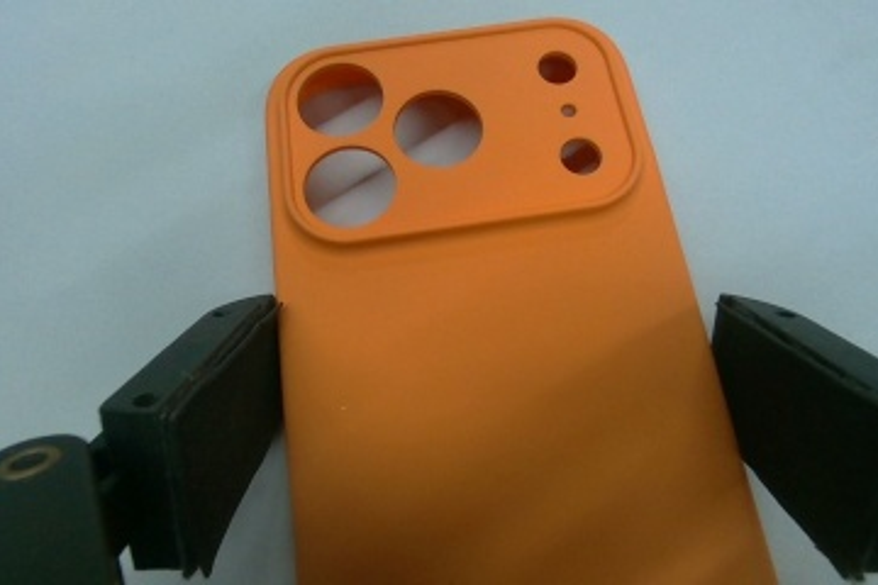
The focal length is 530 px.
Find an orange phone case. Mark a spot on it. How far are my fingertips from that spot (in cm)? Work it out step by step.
Where the fingertips would meet: pixel (482, 327), depth ≈ 11.4 cm
Orange phone case: pixel (513, 452), depth ≈ 8.2 cm
Forward = object depth − fingertip depth = 8.2 − 11.4 = -3.2 cm
Right of the fingertips ≈ 0.2 cm
Down from the fingertips ≈ 1.7 cm
Total distance = √(forward² + right² + down²) = √((-3.2)² + 0.2² + 1.7²) = 3.6 cm
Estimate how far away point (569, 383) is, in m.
0.083
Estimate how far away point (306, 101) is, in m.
0.098
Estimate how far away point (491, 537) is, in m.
0.080
